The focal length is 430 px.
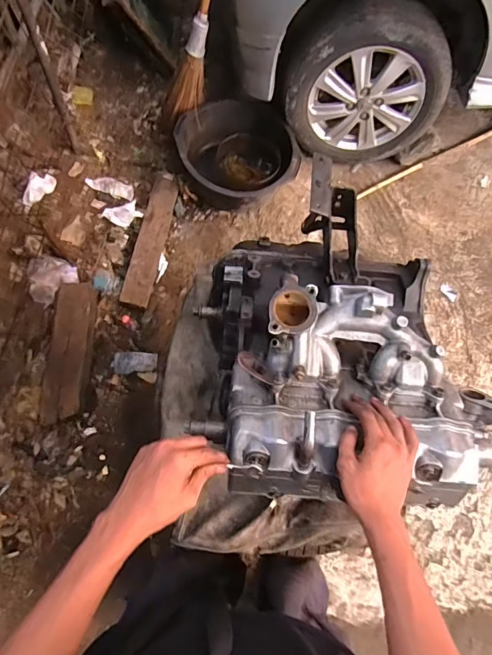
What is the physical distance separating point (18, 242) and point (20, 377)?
1.436 ft

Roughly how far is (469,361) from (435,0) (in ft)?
3.715

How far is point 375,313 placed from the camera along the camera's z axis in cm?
57.3

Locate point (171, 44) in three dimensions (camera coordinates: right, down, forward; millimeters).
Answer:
(-310, -1184, 1810)

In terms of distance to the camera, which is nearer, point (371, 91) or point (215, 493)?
point (215, 493)

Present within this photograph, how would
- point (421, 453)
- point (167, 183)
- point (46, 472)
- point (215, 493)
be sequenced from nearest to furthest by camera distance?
point (421, 453) → point (215, 493) → point (46, 472) → point (167, 183)

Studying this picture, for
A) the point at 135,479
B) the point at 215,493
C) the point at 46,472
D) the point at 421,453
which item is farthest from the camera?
the point at 46,472

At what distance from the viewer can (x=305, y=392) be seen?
58.1 cm

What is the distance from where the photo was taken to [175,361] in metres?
0.854

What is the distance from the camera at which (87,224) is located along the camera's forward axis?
1518 mm

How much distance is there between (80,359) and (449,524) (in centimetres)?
119.8

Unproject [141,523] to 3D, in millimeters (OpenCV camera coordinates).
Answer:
(-105, 197, 435)

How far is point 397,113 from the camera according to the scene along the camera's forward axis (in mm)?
1530

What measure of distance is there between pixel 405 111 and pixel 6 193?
1359 mm

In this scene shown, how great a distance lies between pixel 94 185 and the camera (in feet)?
5.155

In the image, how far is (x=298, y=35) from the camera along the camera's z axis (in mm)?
1460

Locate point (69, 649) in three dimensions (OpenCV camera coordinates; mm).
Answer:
(-155, 283, 380)

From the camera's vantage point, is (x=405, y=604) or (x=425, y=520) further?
(x=425, y=520)

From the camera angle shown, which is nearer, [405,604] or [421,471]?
[405,604]

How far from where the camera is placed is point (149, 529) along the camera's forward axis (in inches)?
17.23

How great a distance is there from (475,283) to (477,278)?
24mm

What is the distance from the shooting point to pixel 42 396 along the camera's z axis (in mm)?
1283

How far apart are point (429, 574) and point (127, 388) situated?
1034mm
